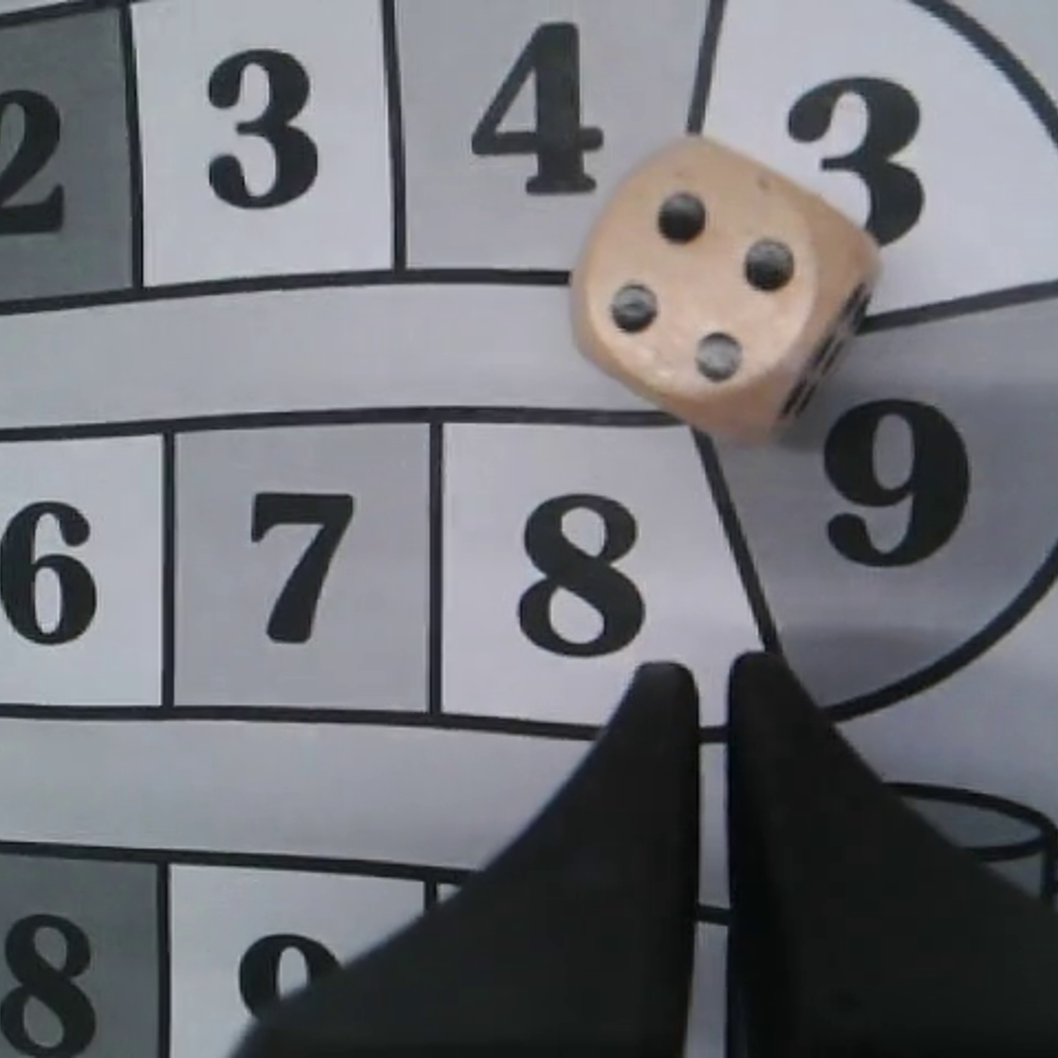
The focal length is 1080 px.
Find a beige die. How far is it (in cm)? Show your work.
Pixel: (721, 281)
Edges: (650, 401), (784, 178)
Span in pixels = sqrt((784 - 650)^2 + (401 - 178)^2) = 260 px
Real span ≈ 2.9 cm
Distance = focal length * real span / span in pixels = 1080 * 2.9 / 260 = 12.0 cm
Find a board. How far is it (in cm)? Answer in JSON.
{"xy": [329, 552], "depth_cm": 16.6}
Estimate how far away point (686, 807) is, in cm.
9.3
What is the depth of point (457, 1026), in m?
0.053
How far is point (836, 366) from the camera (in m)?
0.145
